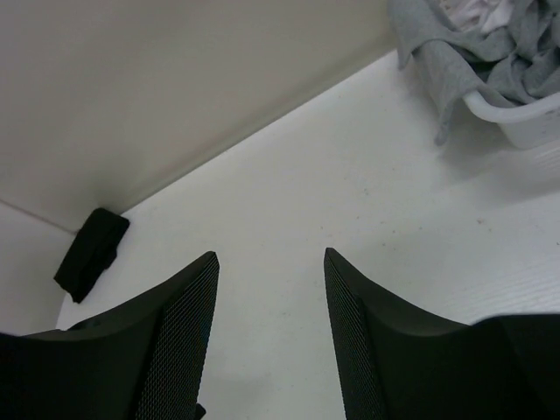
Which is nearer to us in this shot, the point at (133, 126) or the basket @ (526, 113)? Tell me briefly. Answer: The basket @ (526, 113) is nearer.
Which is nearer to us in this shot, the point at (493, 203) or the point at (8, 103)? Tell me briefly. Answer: The point at (493, 203) is nearer.
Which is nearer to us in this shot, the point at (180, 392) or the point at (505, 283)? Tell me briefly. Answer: The point at (180, 392) is nearer.
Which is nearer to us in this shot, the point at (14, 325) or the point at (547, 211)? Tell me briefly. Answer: The point at (547, 211) is nearer.
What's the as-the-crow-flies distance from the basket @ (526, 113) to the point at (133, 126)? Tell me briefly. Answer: It's about 0.648 metres.
